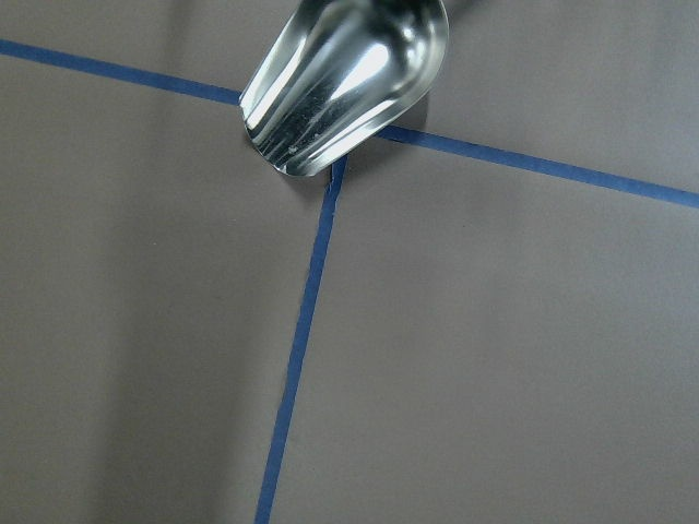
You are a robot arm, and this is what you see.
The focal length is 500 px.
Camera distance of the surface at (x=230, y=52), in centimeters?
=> Somewhere near 35.1 centimeters.
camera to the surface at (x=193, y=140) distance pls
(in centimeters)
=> Close to 35.1 centimeters.
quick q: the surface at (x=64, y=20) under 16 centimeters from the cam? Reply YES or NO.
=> NO.
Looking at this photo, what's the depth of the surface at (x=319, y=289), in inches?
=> Roughly 14.0 inches.
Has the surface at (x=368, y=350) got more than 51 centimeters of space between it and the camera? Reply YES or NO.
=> NO.
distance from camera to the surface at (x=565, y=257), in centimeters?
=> Looks like 36.0 centimeters.
